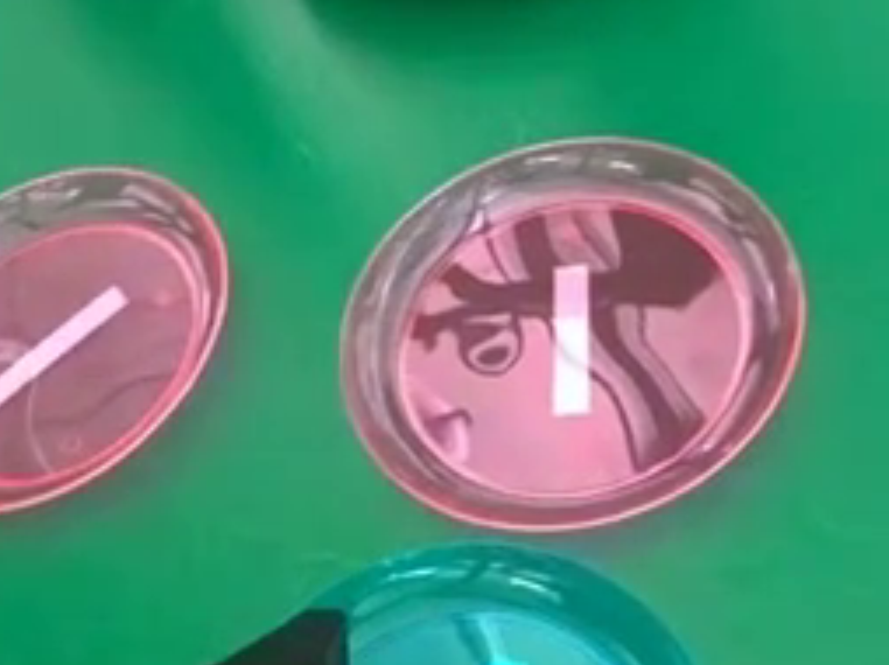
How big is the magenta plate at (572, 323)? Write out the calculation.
Physical size ≈ 15.8 cm
Edges: (344, 336), (803, 336)
Size in the image = 803 - 344 = 459 px
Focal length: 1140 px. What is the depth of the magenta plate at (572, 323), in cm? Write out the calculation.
Distance = focal length * physical size / size in the image = 1140 * 15.8 / 459 = 39.2 cm
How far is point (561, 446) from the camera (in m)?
0.37
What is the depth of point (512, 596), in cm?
34.9
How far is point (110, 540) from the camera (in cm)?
39.2
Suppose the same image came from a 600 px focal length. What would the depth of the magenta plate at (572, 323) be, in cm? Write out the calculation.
Distance = focal length * physical size / size in the image = 600 * 15.8 / 459 = 20.7 cm
